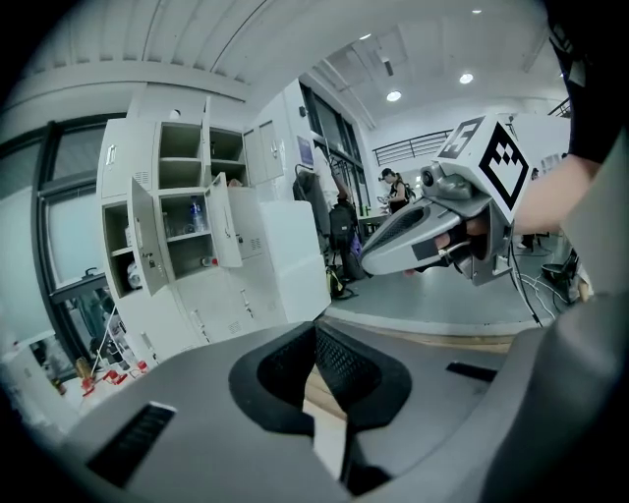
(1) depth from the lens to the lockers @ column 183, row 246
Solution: 79 centimetres
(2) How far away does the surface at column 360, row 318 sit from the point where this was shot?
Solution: 124 centimetres
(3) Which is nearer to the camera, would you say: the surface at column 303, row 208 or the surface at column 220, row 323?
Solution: the surface at column 220, row 323
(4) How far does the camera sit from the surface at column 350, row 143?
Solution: 435 centimetres
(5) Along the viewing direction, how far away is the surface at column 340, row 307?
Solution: 139 centimetres
